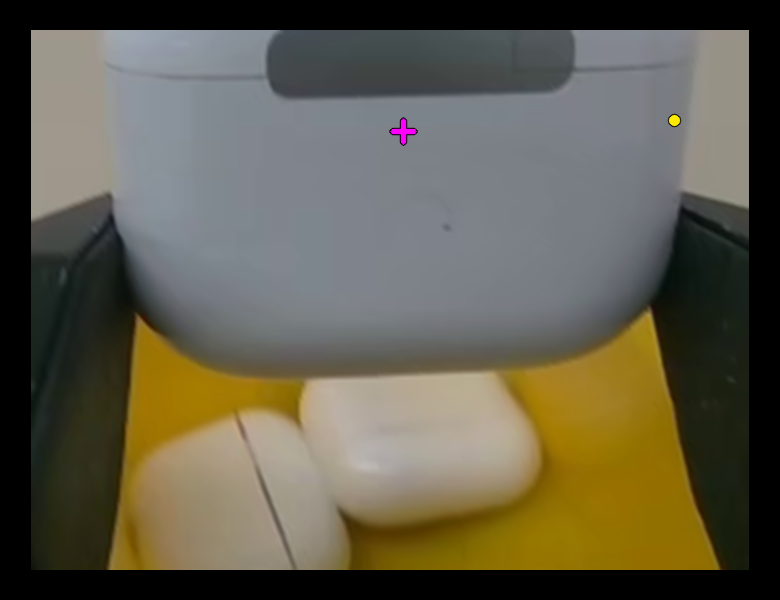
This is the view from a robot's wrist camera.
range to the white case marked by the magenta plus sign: 3.2 in.
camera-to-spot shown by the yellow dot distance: 3.3 in.
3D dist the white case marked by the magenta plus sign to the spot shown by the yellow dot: 0.9 in.
